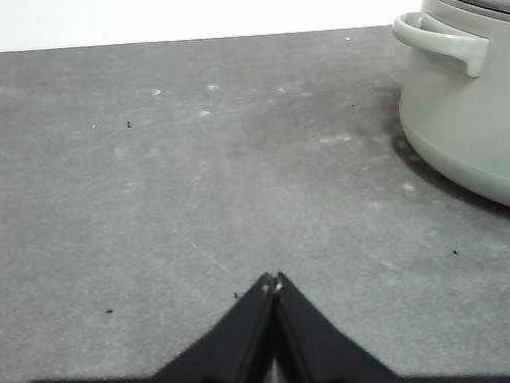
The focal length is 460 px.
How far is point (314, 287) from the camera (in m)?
0.279
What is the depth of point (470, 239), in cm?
31.4
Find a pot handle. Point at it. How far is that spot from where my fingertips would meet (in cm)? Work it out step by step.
Where the fingertips would meet: at (272, 288), depth ≈ 13.3 cm
Pot handle: at (465, 48), depth ≈ 28.5 cm
Forward = object depth - fingertip depth = 28.5 - 13.3 = 15.2 cm
Right of the fingertips ≈ 11.8 cm
Down from the fingertips ≈ -11.7 cm
Distance = √(forward² + right² + down²) = √(15.2² + 11.8² + (-11.7)²) = 22.5 cm
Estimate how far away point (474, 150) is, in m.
0.316
